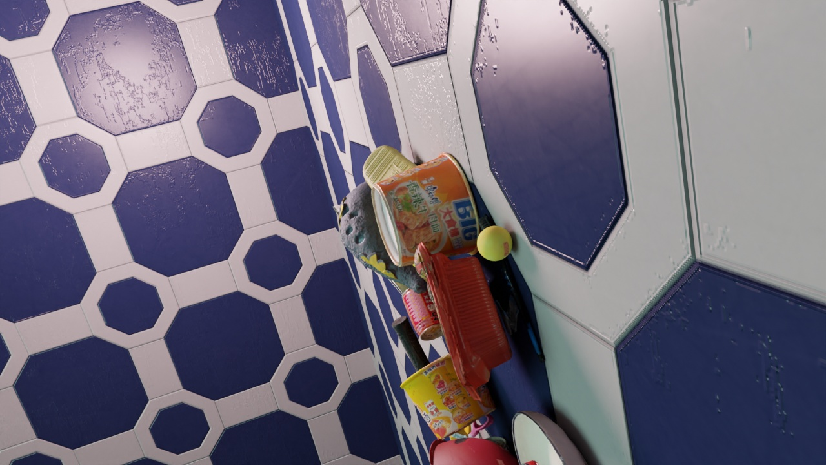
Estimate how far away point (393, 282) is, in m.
1.221
